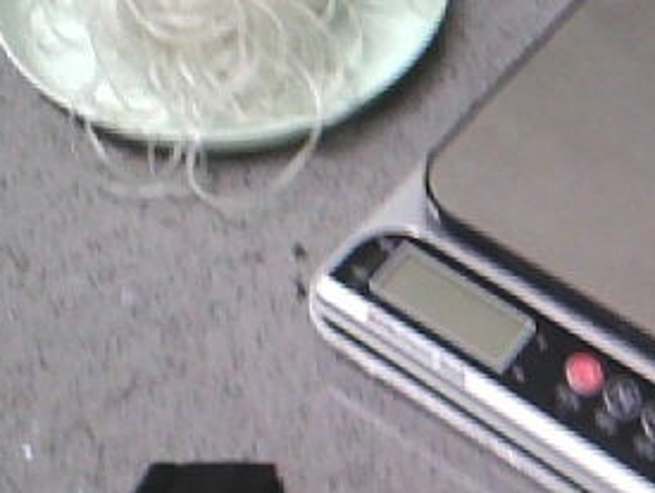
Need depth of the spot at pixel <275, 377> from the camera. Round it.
40 centimetres
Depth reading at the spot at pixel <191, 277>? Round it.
43 centimetres
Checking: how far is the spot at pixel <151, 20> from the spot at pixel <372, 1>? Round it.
10 centimetres
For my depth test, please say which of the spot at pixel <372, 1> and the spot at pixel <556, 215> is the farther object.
the spot at pixel <372, 1>
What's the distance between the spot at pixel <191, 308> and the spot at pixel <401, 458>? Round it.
9 centimetres
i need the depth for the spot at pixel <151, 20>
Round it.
43 centimetres
